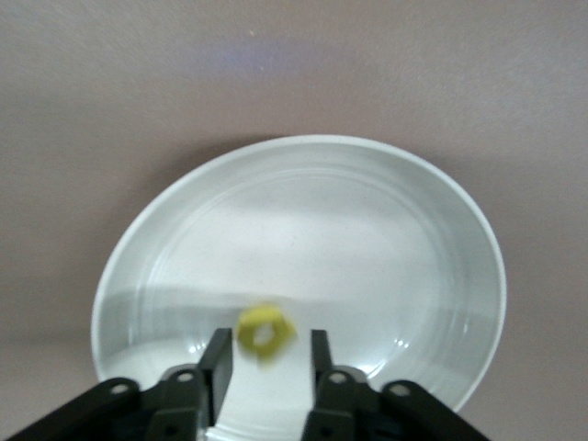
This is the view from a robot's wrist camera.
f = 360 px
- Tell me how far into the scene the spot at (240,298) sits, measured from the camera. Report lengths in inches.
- ~7.1 in
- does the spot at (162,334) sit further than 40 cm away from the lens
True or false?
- false
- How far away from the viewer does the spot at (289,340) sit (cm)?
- ~17.4 cm
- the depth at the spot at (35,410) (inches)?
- ~7.6 in
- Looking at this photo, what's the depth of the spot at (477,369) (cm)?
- ~19.4 cm
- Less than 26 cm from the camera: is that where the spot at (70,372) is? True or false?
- true
